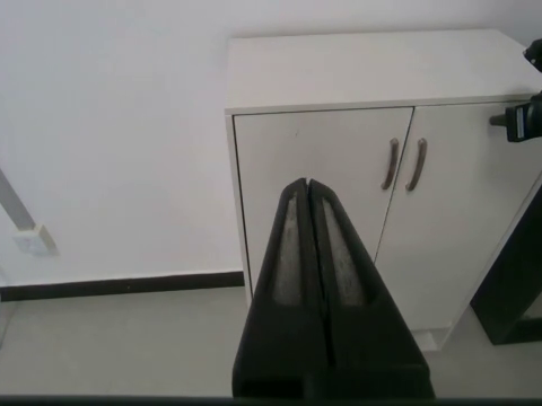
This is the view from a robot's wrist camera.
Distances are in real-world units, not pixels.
Q1. How far is the point at [180, 310] to the point at [375, 73]?
A1. 944 millimetres

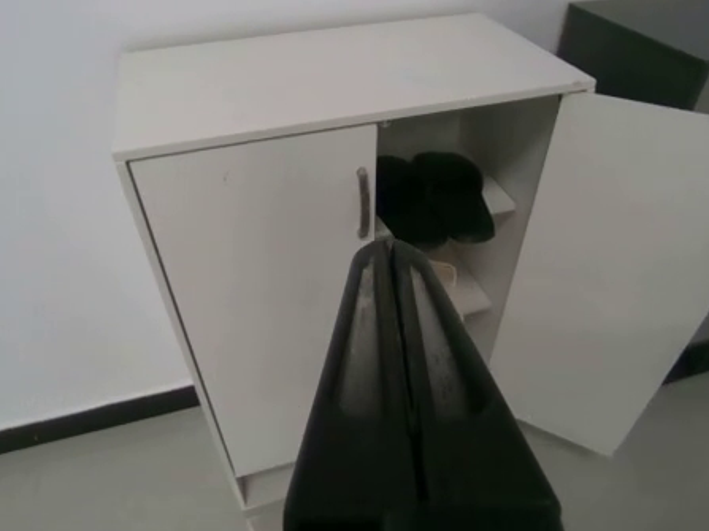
Q2. How far is the point at [154, 438] to the point at [567, 43]?
A2. 1134 millimetres

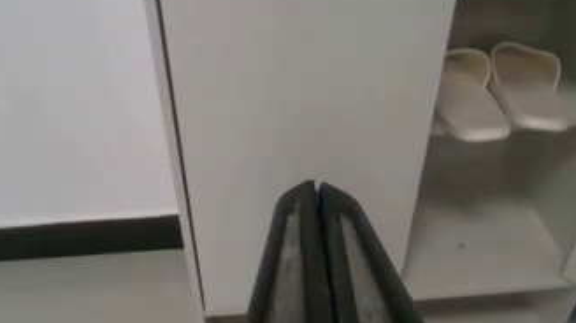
Q3. How far is the point at [362, 174] to the point at [564, 258]?
A3. 394 millimetres

